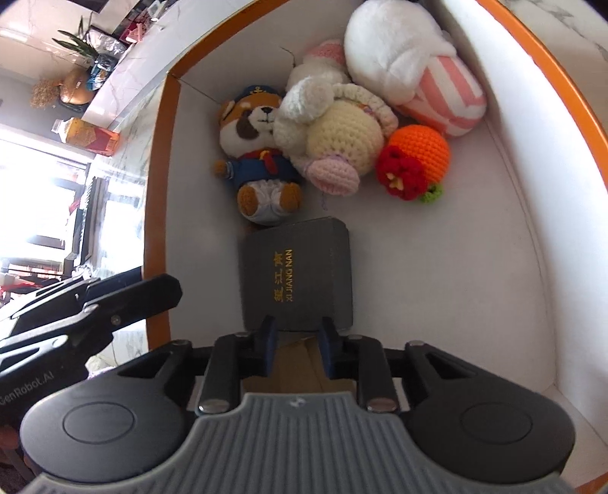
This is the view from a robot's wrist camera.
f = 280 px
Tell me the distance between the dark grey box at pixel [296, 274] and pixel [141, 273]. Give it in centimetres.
9.8
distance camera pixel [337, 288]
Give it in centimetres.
17.4
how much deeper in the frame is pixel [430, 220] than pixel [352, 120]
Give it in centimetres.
2.5
